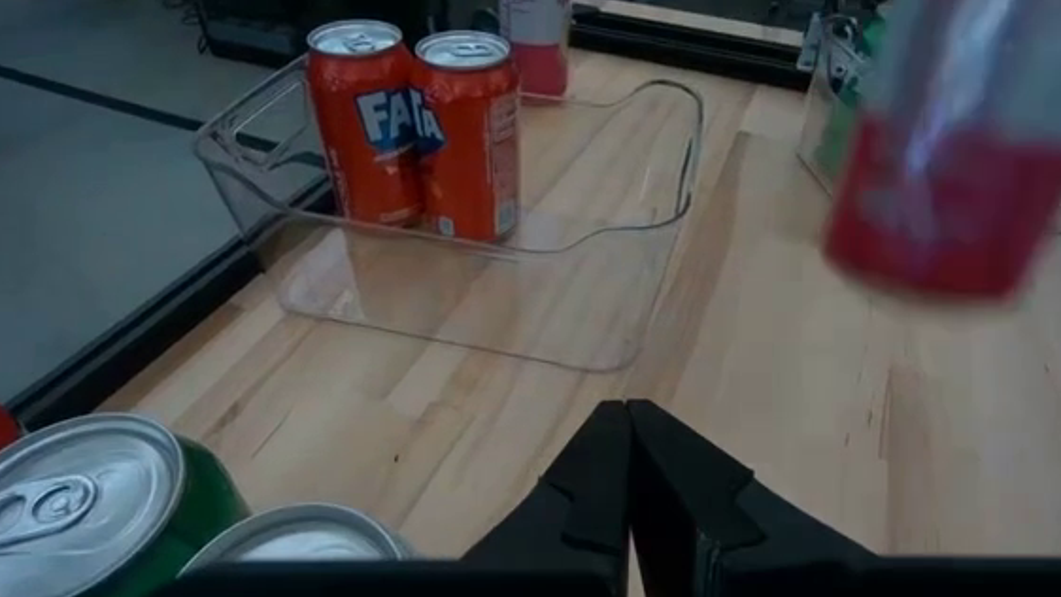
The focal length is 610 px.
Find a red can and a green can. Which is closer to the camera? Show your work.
Red can: pixel (361, 61), depth ≈ 34.0 cm
Green can: pixel (93, 507), depth ≈ 14.5 cm
Comparison: 14.5 < 34.0
Closer to the camera: green can
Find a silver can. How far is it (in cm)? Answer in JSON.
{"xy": [306, 529], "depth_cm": 14.5}
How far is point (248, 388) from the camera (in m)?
0.33
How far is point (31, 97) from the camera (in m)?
2.35
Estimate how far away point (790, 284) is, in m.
0.41
